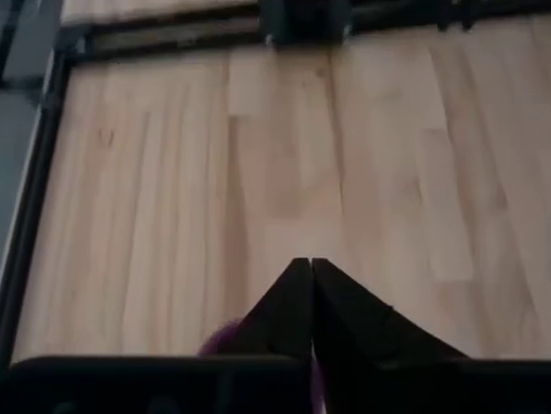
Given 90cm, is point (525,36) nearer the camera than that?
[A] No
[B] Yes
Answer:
B
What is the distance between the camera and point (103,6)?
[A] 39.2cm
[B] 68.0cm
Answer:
B
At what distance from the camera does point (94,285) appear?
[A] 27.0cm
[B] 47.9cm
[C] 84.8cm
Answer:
B
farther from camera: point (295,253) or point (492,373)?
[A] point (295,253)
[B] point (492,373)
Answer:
A
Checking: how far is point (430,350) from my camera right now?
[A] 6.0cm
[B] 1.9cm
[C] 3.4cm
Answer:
A
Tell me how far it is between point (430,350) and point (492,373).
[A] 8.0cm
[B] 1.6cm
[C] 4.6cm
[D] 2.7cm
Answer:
D
